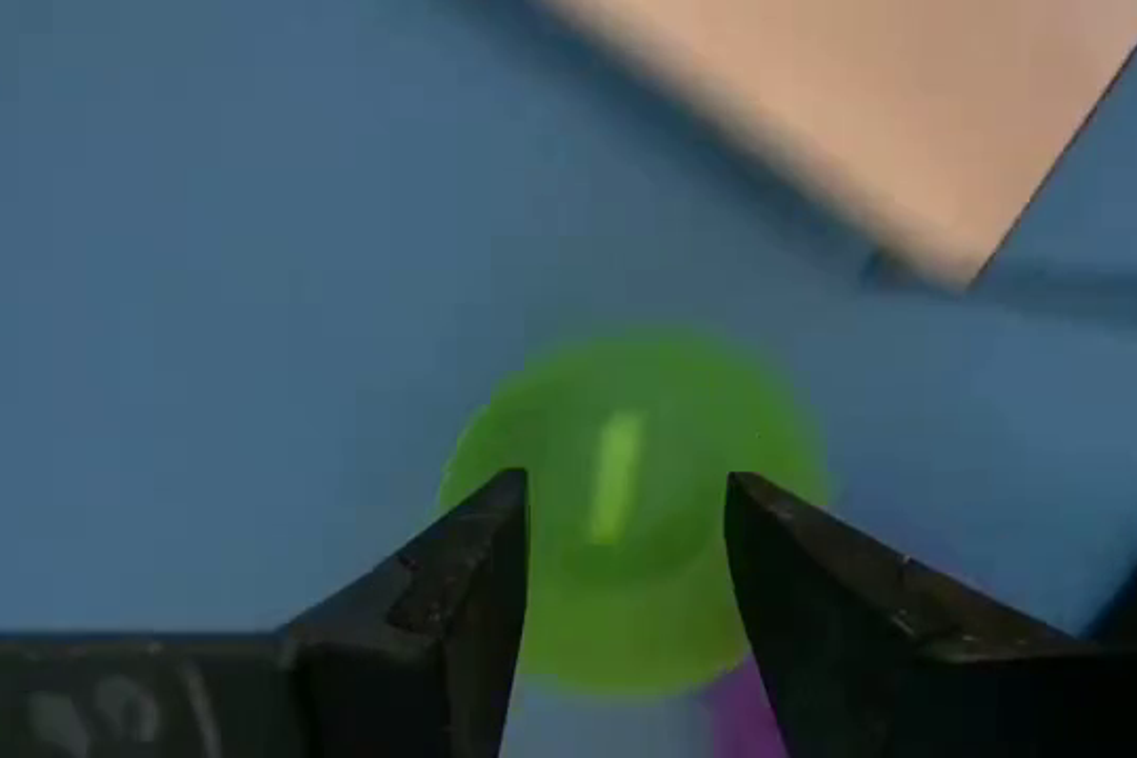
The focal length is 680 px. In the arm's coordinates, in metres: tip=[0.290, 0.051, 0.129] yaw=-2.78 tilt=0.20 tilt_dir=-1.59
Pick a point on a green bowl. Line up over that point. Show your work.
Green bowl: at (645, 413)
Where the gripper would land: (567, 371)
Gap right in the picture ≈ 0.026 m
Gap up in the picture ≈ -0.014 m
Picture right, in the arm's axes = (cos(yaw), sin(yaw)) = (cos(-2.78), sin(-2.78)) = (-0.935, -0.354)
Picture up, in the arm's axes = (-sin(yaw), cos(yaw)) = (0.354, -0.935)
Move = gap right * picture right + gap up * picture up = 0.026 * (-0.935, -0.354) + (-0.014) * (0.354, -0.935) = (-0.029, 0.004) m
New position = tip + move = (0.290, 0.051) + (-0.029, 0.004) = (0.261, 0.055) m
Distance to move = sqrt((-0.029)^2 + 0.004^2) = 0.029 m
Lined up already (within 0.02 m)? 0.029 >= 0.02, so no
